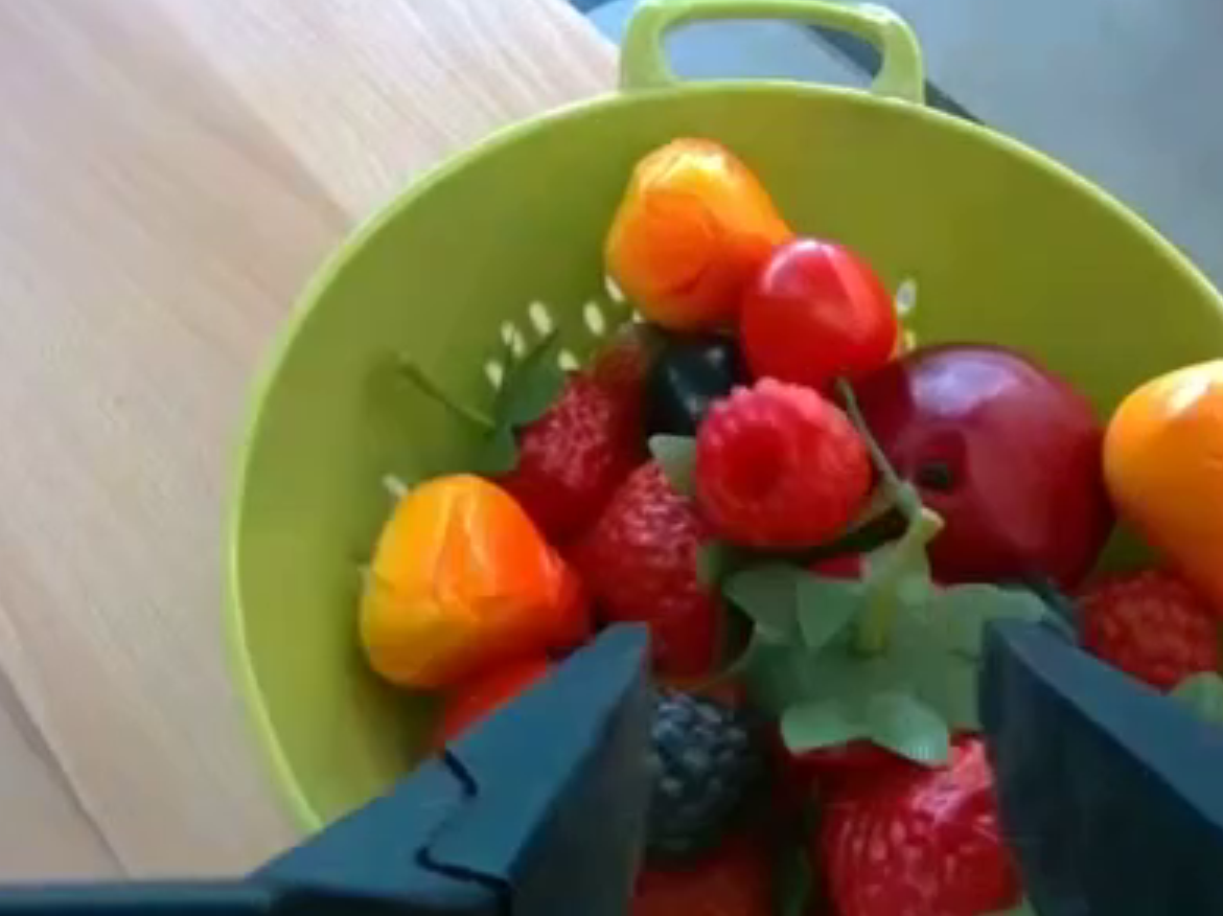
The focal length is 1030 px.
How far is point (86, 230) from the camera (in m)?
0.23
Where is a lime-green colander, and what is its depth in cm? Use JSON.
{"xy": [1036, 271], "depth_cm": 18.1}
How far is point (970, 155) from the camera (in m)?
0.18
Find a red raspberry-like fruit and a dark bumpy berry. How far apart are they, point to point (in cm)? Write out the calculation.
Red raspberry-like fruit: pixel (785, 465), depth ≈ 13.6 cm
Dark bumpy berry: pixel (707, 760), depth ≈ 12.7 cm
Difference in the image plane ≈ 3.8 cm
Depth difference = 13.6 − 12.7 = 0.9 cm
Straight-line distance = √(difference in the image plane² + depth difference²) = √(3.8² + 0.9²) = 3.9 cm
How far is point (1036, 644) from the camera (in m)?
0.10
